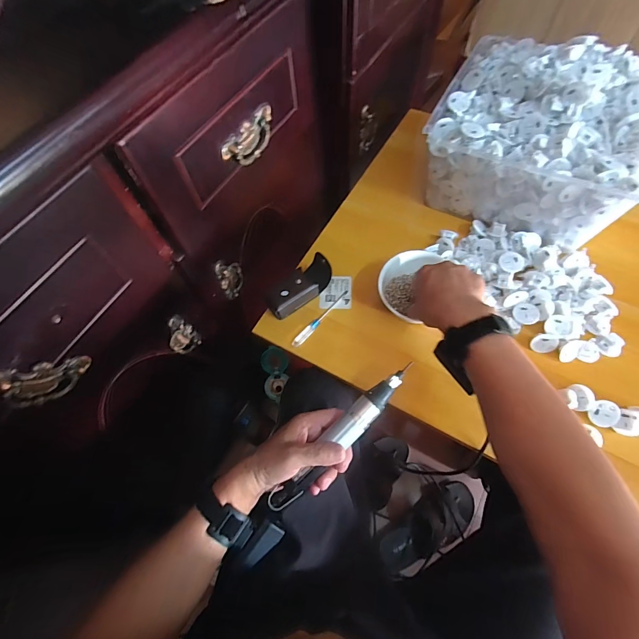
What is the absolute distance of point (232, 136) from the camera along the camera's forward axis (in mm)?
398

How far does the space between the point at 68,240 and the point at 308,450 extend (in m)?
0.303

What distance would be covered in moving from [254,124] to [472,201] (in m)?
0.357

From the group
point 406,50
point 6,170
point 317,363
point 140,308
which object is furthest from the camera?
point 406,50

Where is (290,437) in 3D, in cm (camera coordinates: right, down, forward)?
(-3.3, 13.8, 42.0)

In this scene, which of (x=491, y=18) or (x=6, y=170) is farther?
(x=491, y=18)

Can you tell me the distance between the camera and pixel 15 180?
0.225 meters

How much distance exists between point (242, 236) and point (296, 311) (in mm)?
138

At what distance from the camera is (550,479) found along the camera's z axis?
275mm

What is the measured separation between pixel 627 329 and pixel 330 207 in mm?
518

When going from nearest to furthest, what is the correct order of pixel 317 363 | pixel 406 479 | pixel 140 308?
pixel 140 308 < pixel 317 363 < pixel 406 479

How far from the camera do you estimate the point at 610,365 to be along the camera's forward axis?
50.3cm

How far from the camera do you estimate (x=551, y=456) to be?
28.1 centimetres

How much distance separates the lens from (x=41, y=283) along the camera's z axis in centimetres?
29.4

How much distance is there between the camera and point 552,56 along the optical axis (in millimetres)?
521

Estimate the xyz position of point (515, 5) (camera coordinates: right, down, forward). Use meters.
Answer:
(0.353, -0.565, 0.645)

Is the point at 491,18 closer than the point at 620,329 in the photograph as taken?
No

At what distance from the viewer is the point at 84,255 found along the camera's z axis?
1.030 ft

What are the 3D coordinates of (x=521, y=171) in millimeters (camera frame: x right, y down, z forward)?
(270, -198, 478)

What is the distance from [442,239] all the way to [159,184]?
41.4 cm

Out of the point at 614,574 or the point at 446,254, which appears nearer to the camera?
the point at 614,574

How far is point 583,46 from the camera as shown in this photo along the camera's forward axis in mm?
506

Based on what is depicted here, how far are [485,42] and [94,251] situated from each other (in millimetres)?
679
